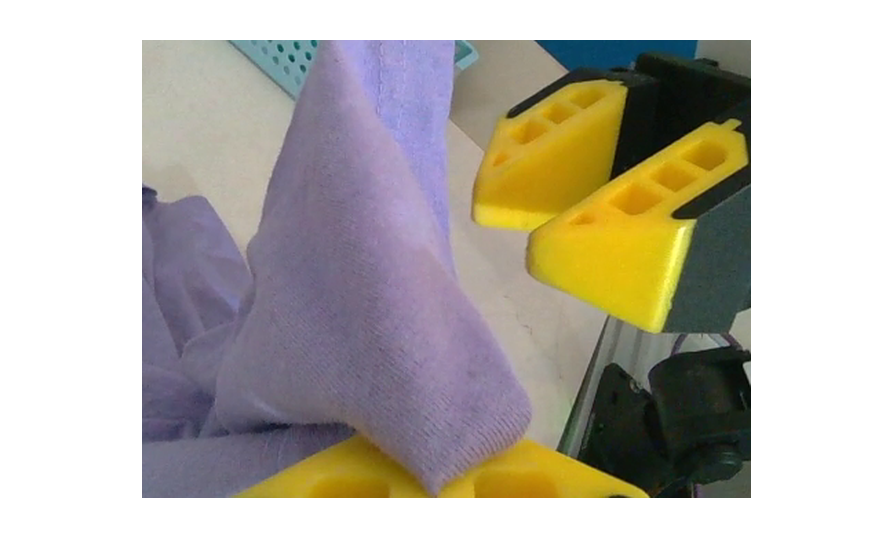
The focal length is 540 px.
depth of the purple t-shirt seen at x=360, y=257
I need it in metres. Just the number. 0.090
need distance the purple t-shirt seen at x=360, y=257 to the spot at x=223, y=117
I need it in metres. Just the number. 0.446
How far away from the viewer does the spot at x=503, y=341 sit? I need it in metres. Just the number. 0.515
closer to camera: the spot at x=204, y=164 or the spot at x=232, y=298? spot at x=232, y=298
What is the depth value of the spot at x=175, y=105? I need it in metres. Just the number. 0.449
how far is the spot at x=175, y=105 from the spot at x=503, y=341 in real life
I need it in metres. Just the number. 0.360
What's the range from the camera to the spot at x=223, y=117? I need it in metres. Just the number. 0.473
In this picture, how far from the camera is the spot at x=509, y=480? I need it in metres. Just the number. 0.073
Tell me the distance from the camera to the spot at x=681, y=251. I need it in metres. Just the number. 0.130
